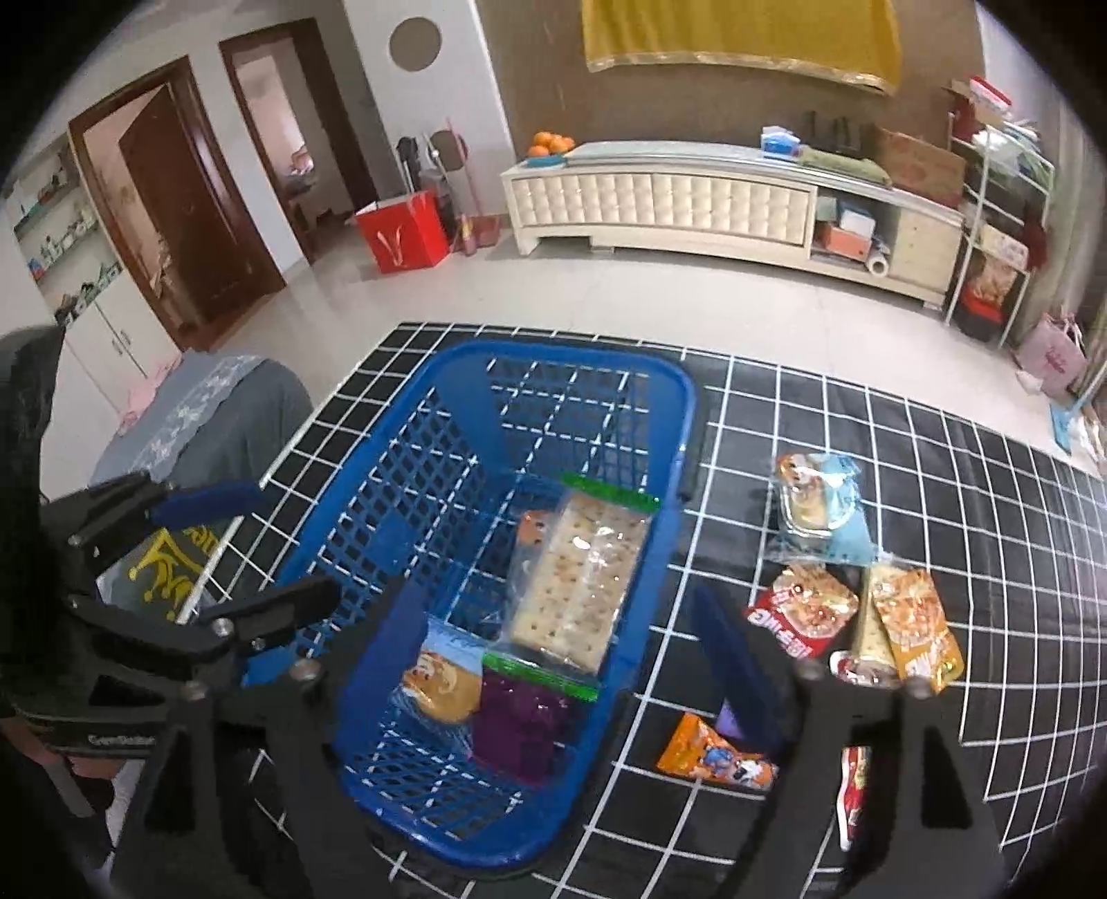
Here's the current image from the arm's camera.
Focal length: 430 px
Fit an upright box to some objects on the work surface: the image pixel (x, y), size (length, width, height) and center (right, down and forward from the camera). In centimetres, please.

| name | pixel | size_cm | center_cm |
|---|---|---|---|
| clear blue snack packet | [821, 518] | [8.4, 7.9, 3.8] | [19.6, 4.6, 26.5] |

